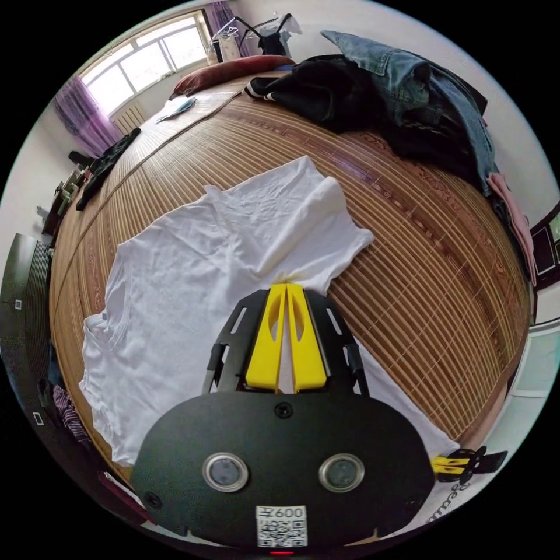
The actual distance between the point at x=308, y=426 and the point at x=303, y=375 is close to 1.0 in.
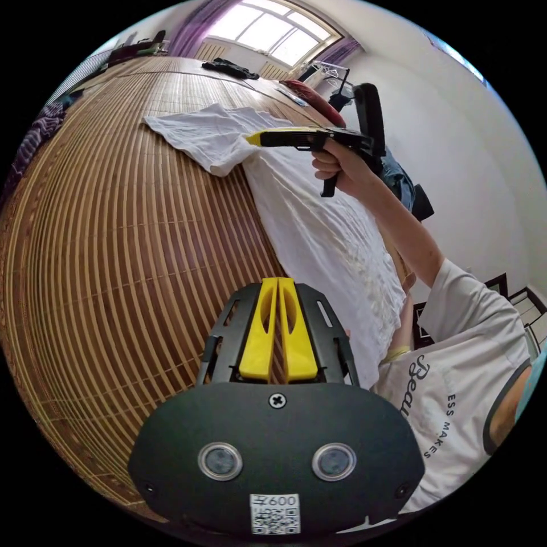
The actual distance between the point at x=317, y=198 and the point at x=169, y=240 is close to 13.8 in.
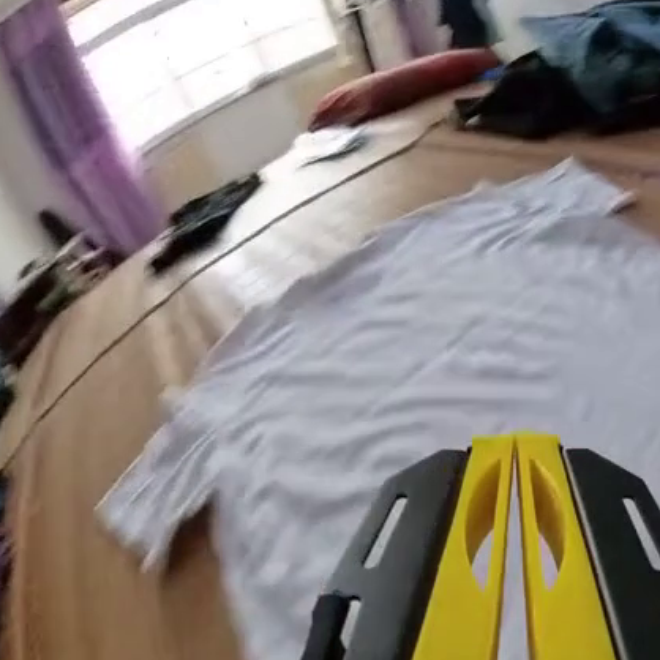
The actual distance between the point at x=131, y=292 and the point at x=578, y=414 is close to 62.1 in.
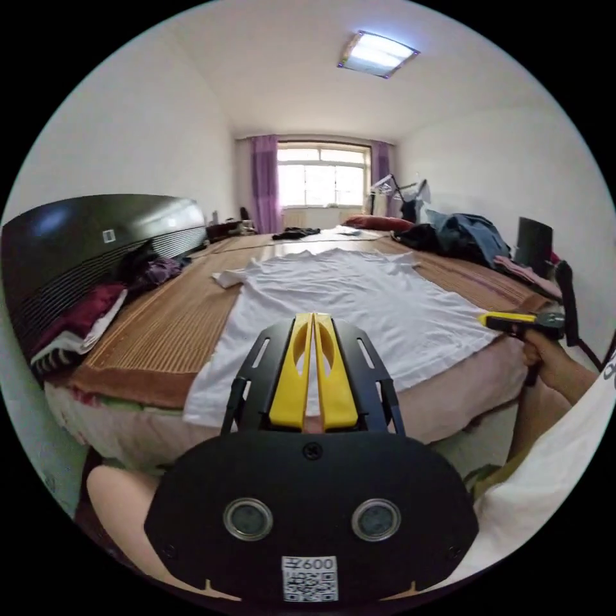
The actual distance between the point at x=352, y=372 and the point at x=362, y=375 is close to 0.2 in.
